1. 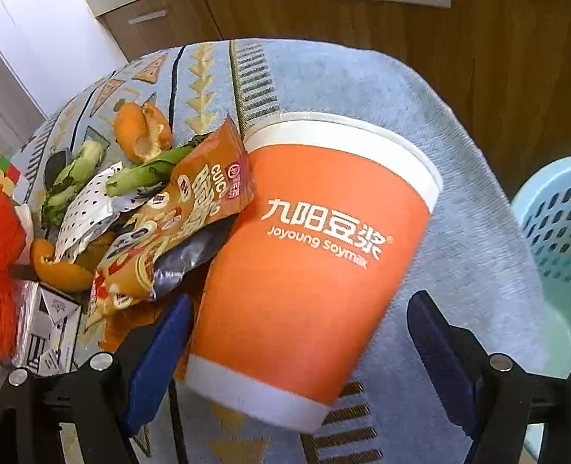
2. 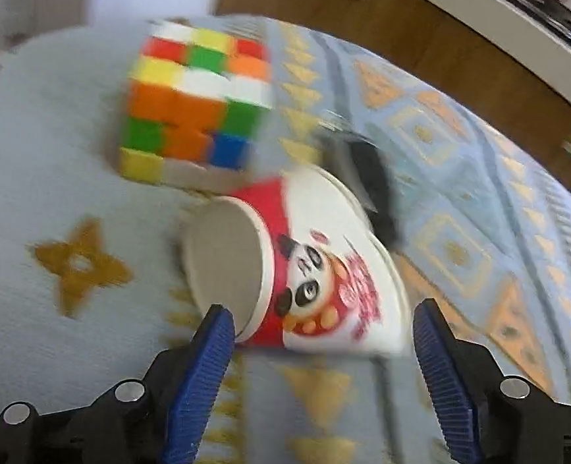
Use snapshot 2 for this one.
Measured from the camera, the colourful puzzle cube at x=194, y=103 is 146 mm away.
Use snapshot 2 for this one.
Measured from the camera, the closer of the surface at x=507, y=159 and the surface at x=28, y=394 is the surface at x=28, y=394.
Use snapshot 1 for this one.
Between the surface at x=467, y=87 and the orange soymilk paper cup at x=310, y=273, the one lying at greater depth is the surface at x=467, y=87.
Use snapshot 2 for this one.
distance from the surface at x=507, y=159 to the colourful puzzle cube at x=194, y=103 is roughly 270 mm
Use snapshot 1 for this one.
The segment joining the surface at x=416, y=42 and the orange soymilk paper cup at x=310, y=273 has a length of 330 mm.
